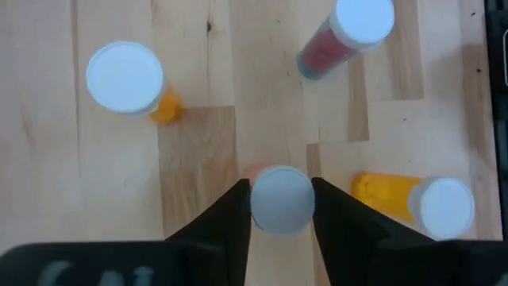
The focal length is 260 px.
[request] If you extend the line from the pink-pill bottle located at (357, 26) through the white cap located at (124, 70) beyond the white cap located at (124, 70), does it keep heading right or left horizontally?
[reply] left
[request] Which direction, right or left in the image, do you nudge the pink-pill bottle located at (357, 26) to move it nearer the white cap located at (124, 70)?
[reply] left
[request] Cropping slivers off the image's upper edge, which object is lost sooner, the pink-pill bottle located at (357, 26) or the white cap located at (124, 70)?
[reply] the pink-pill bottle
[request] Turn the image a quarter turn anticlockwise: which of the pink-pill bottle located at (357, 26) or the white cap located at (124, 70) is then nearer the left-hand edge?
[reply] the pink-pill bottle
